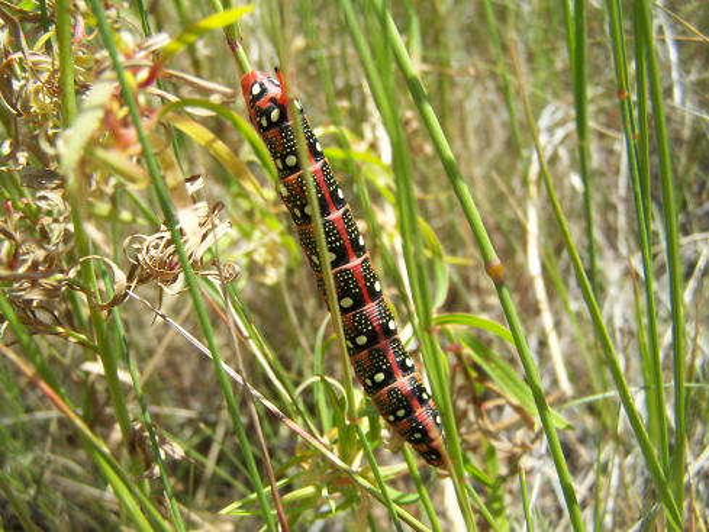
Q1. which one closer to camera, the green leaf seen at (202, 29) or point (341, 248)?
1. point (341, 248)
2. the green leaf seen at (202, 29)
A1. 2

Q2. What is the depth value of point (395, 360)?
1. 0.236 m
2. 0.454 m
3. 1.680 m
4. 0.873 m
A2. 1

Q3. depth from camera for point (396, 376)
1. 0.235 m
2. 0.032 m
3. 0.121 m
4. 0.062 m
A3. 1

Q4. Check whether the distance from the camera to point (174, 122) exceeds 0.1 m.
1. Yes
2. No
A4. 1

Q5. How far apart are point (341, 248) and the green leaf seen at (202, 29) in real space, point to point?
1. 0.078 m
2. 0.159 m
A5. 1

